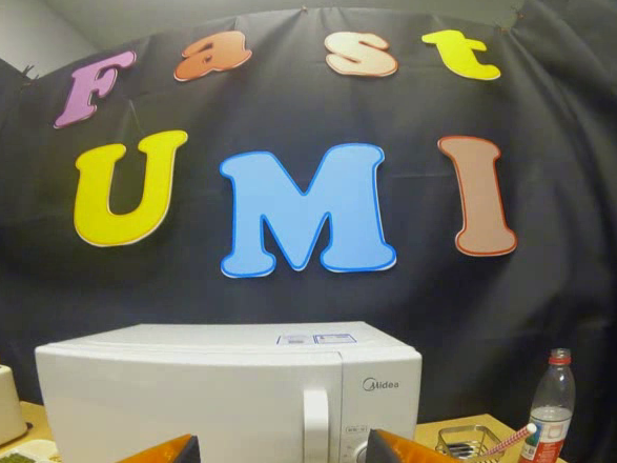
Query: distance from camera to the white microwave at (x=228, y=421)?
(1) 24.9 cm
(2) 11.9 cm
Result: (1)
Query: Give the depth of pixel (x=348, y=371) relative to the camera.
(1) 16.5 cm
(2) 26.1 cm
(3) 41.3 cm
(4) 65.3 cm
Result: (2)
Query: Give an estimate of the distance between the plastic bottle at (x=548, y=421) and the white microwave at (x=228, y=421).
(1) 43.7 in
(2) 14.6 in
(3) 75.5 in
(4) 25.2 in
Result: (2)
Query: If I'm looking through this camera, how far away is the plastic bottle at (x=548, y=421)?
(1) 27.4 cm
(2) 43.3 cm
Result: (1)
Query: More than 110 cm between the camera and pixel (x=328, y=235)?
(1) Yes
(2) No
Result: (2)
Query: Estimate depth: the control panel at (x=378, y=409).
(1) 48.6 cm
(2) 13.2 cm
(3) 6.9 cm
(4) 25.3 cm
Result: (4)
